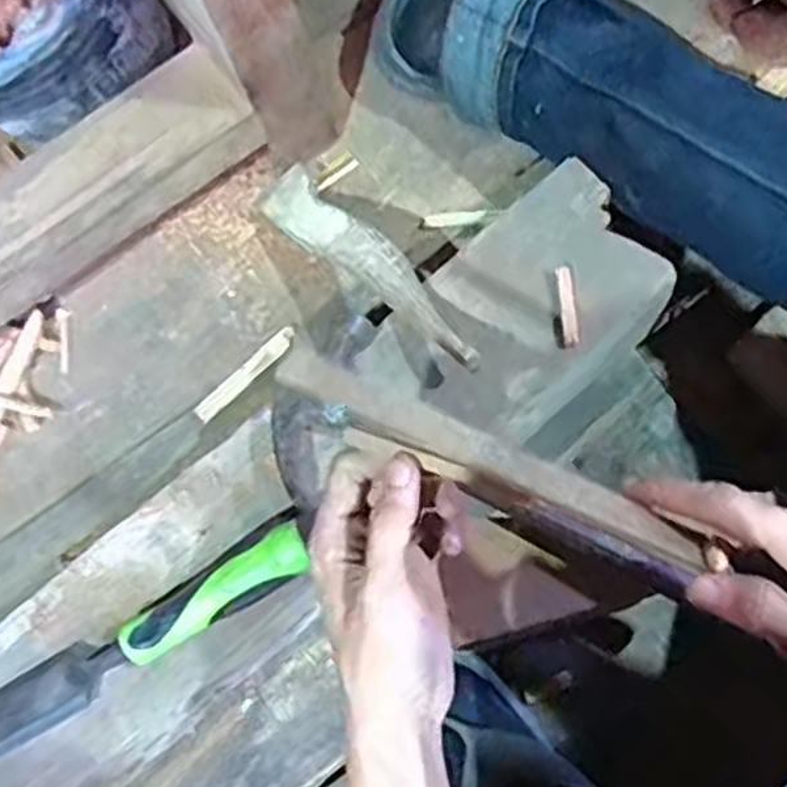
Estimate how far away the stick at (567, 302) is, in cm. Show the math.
Edges: (562, 266), (571, 348)
Actual span ~ 5.4 cm
Span in pixels = sqrt((571 - 562)**2 + (348 - 266)**2) = 82 px
Focal length ~ 890 px
Distance = focal length * actual span / span in pixels = 890 * 5.4 / 82 = 58.6 cm
